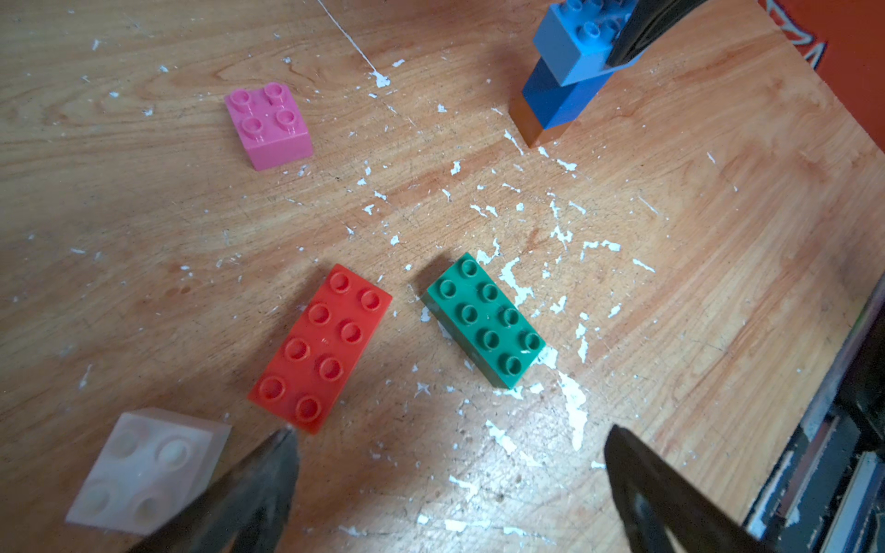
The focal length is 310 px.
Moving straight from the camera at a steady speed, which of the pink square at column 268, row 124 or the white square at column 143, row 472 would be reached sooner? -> the white square
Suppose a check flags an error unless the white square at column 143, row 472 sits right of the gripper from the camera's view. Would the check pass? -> no
